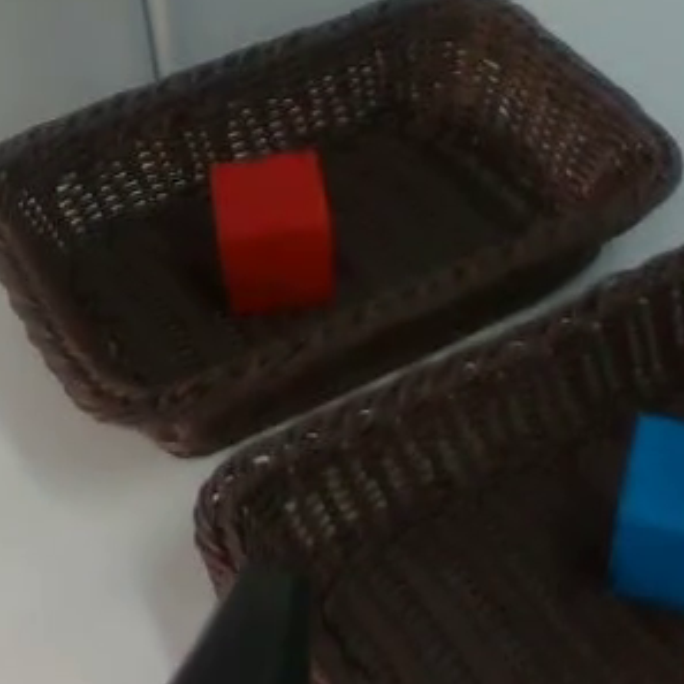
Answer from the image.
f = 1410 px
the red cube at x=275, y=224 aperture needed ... 4.9 centimeters
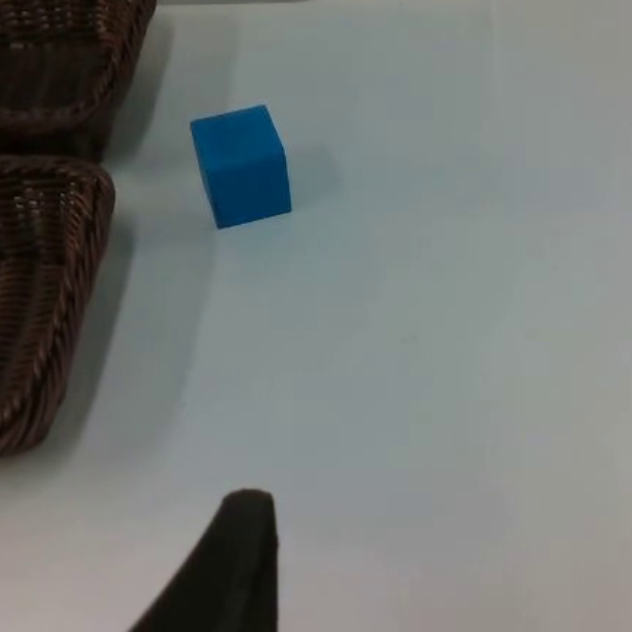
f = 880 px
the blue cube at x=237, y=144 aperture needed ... 4.9 centimeters
